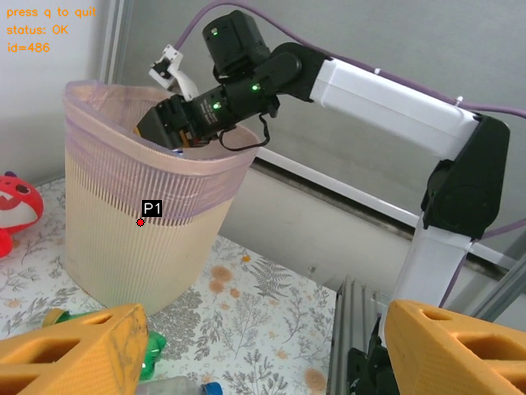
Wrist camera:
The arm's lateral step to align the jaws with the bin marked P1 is 15.9 centimetres left.
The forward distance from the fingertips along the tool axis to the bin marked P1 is 29.1 centimetres.
